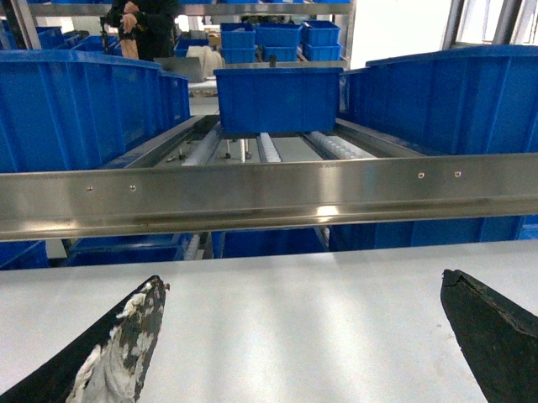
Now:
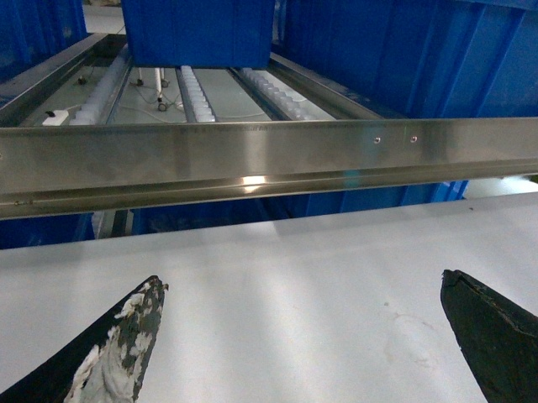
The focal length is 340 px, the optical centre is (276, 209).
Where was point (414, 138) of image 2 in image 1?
[458, 173]
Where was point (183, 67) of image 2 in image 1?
[262, 134]
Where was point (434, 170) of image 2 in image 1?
[485, 204]
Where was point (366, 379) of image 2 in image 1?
[413, 385]
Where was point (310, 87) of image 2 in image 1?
[368, 142]
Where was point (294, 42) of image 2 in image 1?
[357, 108]
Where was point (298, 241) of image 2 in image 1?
[355, 269]
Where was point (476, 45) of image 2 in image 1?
[509, 91]
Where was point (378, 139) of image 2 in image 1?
[422, 175]
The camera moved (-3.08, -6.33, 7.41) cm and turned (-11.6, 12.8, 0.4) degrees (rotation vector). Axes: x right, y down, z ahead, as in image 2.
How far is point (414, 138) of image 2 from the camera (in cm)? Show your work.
Match in image 1: (458, 173)
Lens distortion: small
With the camera's turn undone = (458, 173) rotated by (11.6, -12.8, -0.4) degrees = (374, 106)
Shift in x = 374 - 414 = -40 px
Pixels from centre = 374 - 276 = 98 px
Depth = (focal length * move right - pixels from centre * move ahead) / shift = (340 * (-3.08) - 98 * 7.41) / (-40) = (-1047.2 - 726.18) / (-40) = -1773.38 / (-40) = 44.3 cm
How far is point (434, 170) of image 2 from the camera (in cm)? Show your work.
Match in image 1: (485, 204)
Lens distortion: small
With the camera's turn undone = (485, 204) rotated by (11.6, -12.8, -0.4) degrees = (395, 137)
Shift in x = 395 - 434 = -39 px
Pixels from centre = 395 - 276 = 119 px
Depth = (focal length * move right - pixels from centre * move ahead) / shift = (340 * (-3.08) - 119 * 7.41) / (-39) = (-1047.2 - 881.79) / (-39) = -1928.99 / (-39) = 49.5 cm
